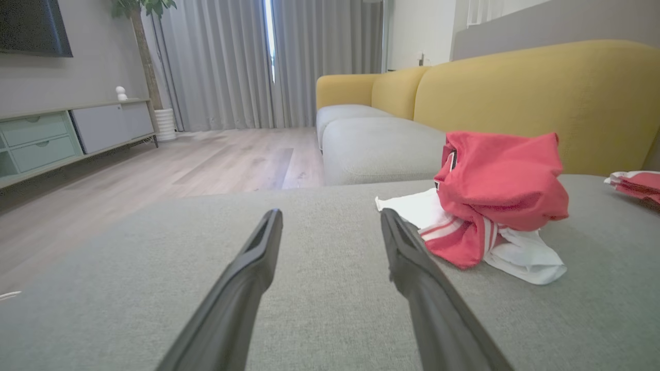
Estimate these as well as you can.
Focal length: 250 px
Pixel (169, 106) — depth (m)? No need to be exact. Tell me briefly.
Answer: 3.4 m from the camera.
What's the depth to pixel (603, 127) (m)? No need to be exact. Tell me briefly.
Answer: 0.6 m, roughly.
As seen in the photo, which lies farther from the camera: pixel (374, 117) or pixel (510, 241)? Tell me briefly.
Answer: Pixel (374, 117), I'd say.
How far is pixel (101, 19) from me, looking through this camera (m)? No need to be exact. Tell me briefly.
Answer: Approximately 2.3 m.
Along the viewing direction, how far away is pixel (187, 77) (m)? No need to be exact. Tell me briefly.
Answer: Depth: 3.4 m.
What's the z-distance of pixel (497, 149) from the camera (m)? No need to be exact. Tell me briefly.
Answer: I'd estimate 0.3 m.
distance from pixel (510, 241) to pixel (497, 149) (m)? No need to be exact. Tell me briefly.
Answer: Estimated: 0.1 m.
